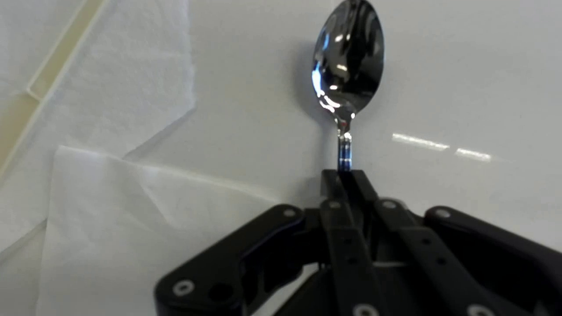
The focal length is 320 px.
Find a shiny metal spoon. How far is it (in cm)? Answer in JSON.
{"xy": [348, 62], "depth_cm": 15.4}
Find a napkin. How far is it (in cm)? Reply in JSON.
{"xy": [121, 95], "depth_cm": 17.3}
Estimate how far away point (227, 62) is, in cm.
17.2
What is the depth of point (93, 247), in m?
0.18
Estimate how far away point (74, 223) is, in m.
0.18
